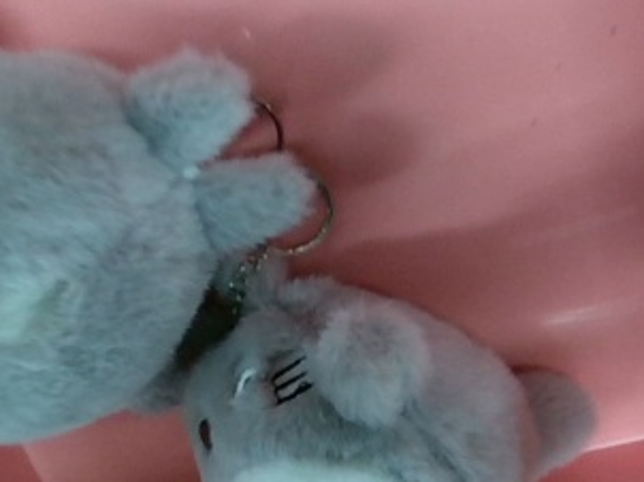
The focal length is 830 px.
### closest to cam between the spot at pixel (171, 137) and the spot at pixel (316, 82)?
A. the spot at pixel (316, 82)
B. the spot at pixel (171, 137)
B

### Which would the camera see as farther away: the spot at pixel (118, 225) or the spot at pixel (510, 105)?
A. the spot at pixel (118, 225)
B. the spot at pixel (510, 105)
B

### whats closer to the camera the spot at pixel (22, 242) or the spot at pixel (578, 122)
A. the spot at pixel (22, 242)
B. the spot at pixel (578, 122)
A

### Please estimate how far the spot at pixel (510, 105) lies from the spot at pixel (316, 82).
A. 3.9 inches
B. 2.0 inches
B

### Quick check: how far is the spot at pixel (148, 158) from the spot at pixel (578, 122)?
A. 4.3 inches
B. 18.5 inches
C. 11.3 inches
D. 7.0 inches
A

